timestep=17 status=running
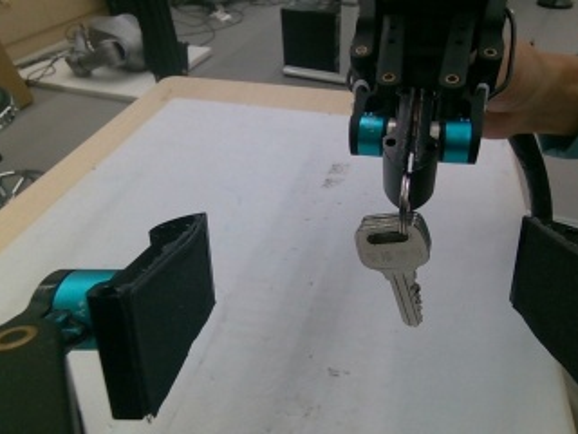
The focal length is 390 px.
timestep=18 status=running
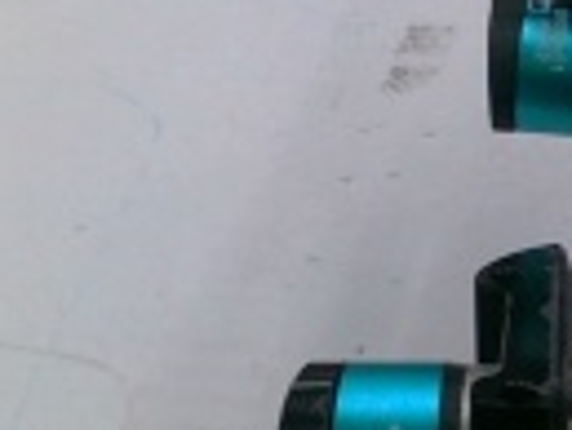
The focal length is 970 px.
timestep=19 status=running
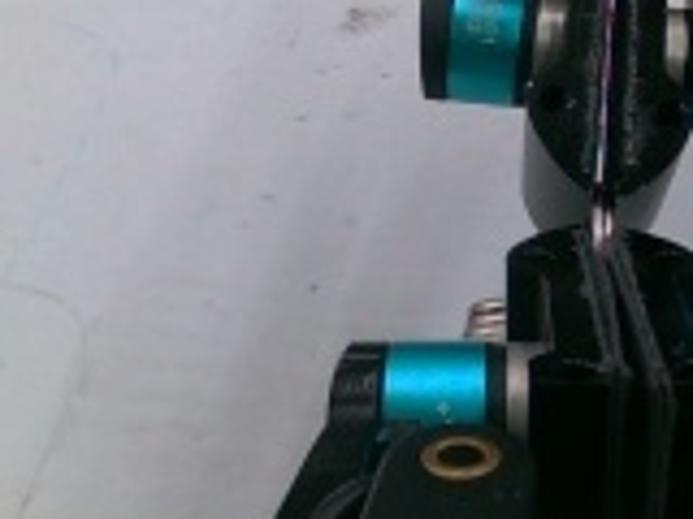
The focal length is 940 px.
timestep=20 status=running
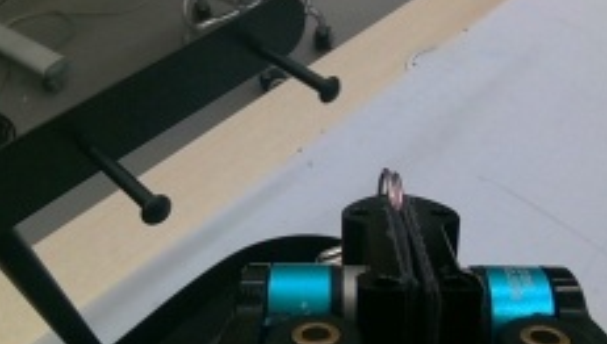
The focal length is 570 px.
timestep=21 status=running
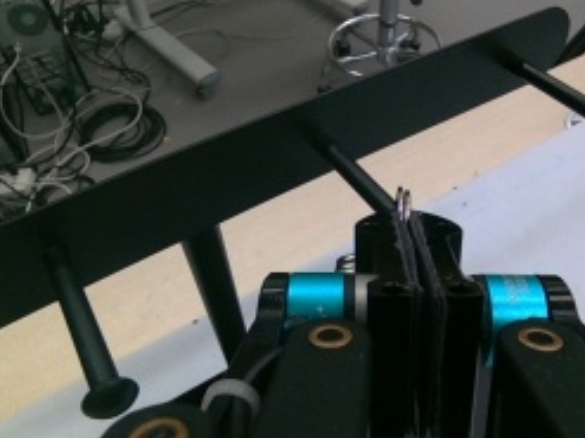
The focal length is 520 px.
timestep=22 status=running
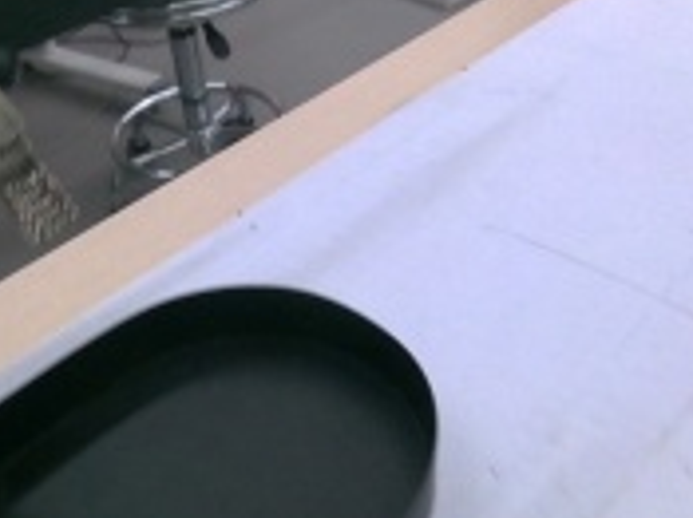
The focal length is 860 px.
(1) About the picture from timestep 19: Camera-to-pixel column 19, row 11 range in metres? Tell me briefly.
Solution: Looks like 0.427m.
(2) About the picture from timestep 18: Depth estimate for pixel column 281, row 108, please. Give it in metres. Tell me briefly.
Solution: Close to 0.426m.
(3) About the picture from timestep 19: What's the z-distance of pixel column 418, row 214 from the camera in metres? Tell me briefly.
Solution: Approximately 0.357m.
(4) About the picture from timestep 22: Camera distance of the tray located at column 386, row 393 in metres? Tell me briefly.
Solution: Estimated at 0.352m.
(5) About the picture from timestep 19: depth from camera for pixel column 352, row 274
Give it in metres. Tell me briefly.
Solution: About 0.341m from the camera.
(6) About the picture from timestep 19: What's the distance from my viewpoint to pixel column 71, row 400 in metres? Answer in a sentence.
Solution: Its depth is about 0.315m.
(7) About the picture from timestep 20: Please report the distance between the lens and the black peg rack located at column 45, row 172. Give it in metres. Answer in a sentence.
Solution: The camera is 0.172m from the black peg rack located at column 45, row 172.
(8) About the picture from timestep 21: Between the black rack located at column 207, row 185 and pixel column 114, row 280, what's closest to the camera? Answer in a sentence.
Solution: The closer one is the black rack located at column 207, row 185.
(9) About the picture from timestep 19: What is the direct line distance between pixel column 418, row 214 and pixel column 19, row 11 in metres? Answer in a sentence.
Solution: It comes to 0.199m.
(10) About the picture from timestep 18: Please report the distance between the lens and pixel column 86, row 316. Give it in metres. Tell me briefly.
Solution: About 0.361m from the camera.
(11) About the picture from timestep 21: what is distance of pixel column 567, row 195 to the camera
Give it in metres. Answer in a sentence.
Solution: Its depth is about 0.347m.
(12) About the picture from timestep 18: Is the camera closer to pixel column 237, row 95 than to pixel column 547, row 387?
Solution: no
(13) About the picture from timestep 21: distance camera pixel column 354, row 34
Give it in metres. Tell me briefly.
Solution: Roughly 1.554m.
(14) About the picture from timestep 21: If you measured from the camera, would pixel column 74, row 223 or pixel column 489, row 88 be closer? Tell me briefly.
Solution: Pixel column 74, row 223, I think.
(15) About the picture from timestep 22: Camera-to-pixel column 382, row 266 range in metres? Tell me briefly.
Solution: Around 0.425m.
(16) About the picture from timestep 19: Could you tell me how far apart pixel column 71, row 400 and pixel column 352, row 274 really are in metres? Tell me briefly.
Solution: 0.100m
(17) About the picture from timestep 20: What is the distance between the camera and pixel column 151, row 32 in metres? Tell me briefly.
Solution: 1.680m, roughly.
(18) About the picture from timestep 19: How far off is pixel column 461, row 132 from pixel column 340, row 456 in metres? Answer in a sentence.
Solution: It's about 0.311m.
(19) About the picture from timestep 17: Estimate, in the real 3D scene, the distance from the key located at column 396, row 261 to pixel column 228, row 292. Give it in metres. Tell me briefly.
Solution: Roughly 0.242m in a straight line.
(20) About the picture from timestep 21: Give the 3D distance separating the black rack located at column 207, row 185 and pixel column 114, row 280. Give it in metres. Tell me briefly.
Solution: Just about 0.254m.
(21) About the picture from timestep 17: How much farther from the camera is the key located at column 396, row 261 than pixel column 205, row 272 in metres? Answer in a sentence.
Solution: That's about 0.039m.
